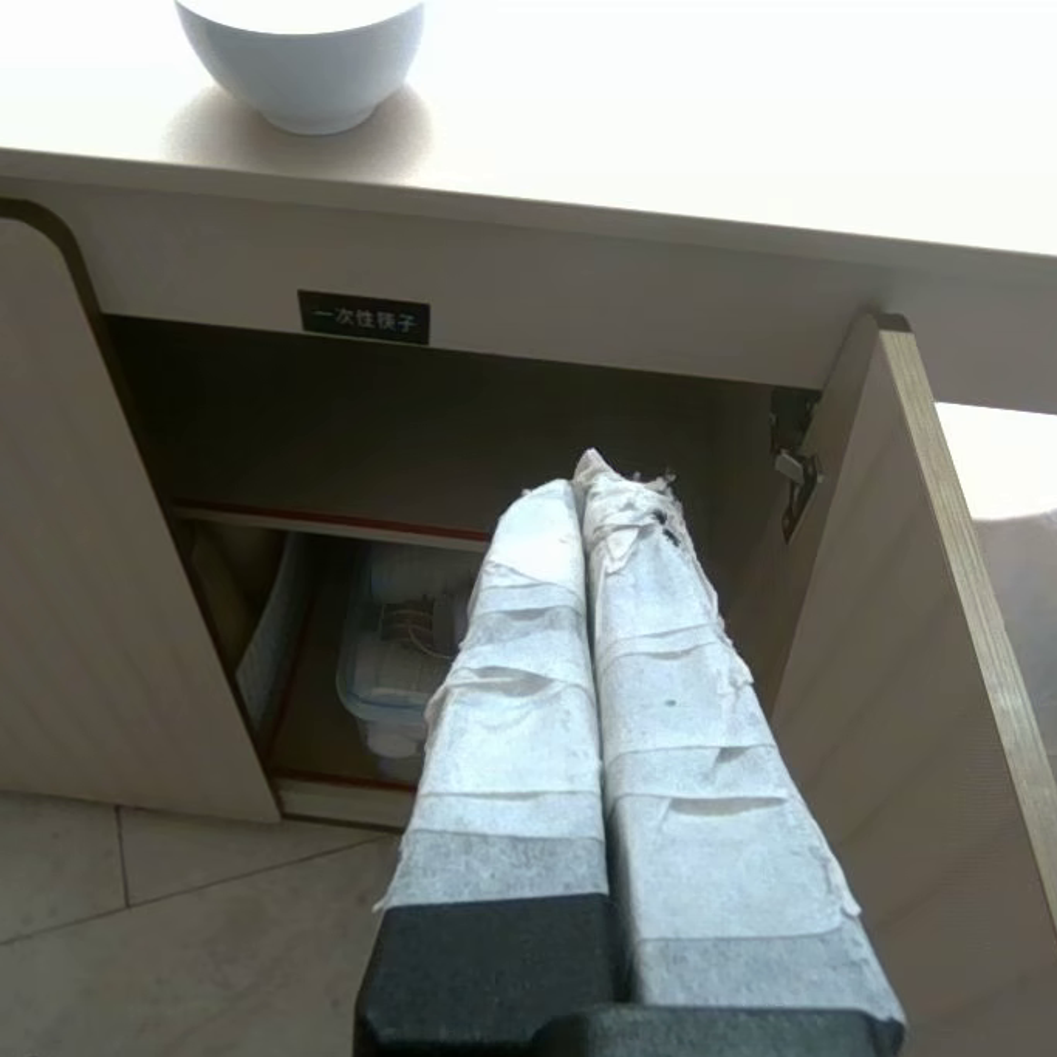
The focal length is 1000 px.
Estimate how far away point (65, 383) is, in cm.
54.8
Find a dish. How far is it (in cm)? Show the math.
Pixel: (302, 58)
Endpoints: (206, 68), (410, 68)
Size in pixels = 410 - 206 = 204 px
True size: about 8.4 cm
Depth = focal length * true size / size in pixels = 1000 * 8.4 / 204 = 41.2 cm
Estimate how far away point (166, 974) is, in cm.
113.0
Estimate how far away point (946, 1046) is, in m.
0.368
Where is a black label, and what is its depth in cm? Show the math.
Pixel: (366, 316)
Endpoints: (300, 311), (429, 325)
Size in pixels = sqrt((429 - 300)^2 + (325 - 311)^2) = 130 px
True size: about 6.7 cm
Depth = focal length * true size / size in pixels = 1000 * 6.7 / 130 = 51.5 cm
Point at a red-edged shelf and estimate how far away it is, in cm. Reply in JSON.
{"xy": [325, 525], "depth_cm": 86.2}
